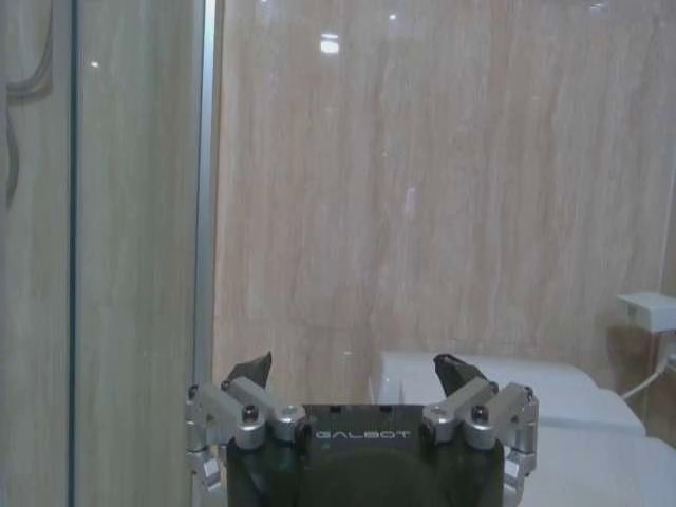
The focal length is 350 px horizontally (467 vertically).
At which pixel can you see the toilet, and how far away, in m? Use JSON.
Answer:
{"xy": [570, 406], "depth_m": 0.470}

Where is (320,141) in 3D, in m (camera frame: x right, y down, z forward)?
(-0.044, -0.189, 0.739)

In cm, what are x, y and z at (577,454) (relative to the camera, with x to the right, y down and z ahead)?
(28.5, 17.8, 41.1)

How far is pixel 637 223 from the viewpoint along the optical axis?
2.487ft

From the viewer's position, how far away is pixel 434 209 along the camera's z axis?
2.478 feet

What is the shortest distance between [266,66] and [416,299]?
1.631 ft

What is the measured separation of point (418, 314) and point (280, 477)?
67.9 centimetres

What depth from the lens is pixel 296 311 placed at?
73.7 cm

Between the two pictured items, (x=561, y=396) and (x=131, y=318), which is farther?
(x=131, y=318)

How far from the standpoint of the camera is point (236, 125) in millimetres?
730

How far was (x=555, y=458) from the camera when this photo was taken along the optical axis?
1.330 ft

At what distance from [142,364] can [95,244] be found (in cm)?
21.3

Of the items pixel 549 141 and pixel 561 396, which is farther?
pixel 549 141

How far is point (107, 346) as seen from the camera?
71.3cm

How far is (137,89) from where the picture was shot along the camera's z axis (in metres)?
0.71

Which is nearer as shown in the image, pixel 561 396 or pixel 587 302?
pixel 561 396

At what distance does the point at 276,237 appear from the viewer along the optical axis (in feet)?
2.41

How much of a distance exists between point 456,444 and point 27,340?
0.91m
